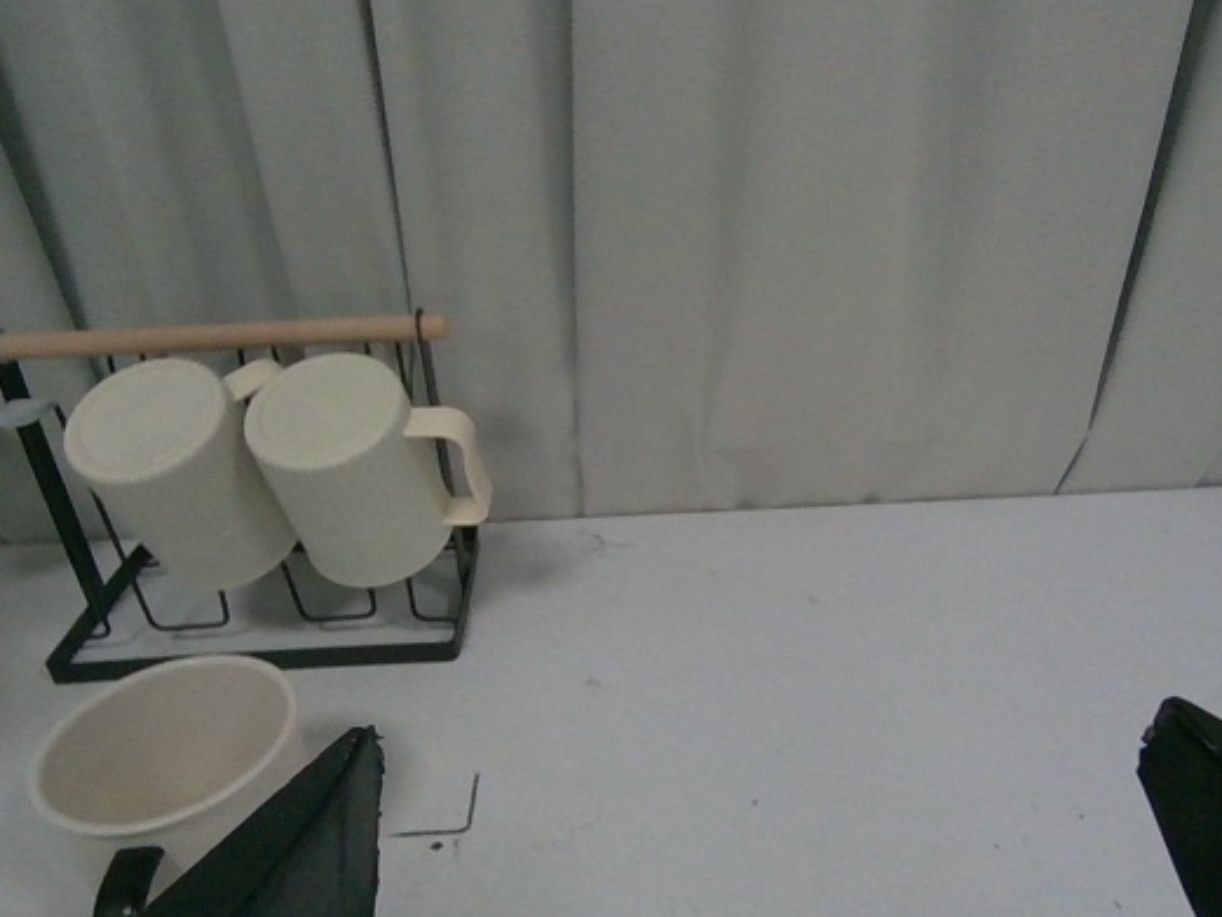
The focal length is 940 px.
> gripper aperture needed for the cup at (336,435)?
I'd put it at 0.09 m.
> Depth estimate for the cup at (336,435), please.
0.42 m.
